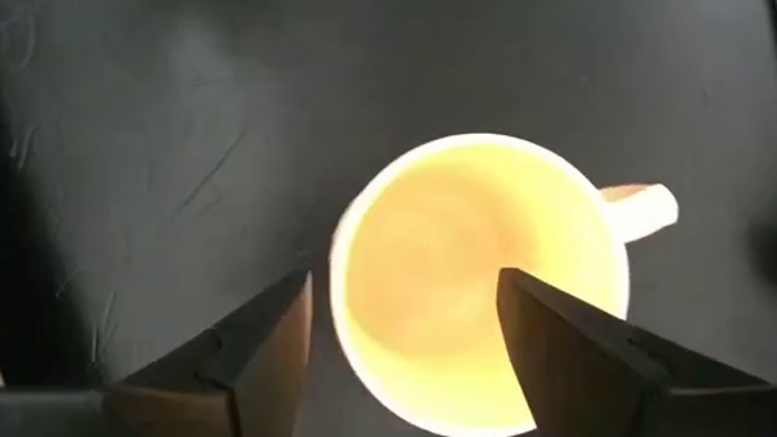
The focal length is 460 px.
Measured at the fingertips, my distance to the mug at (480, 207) is 11 cm.
In the left-right direction, the handle is displaced from the claw by 8 cm to the right.
The handle lies ahead of the gripper tips, along the gripper axis, by 5 cm.
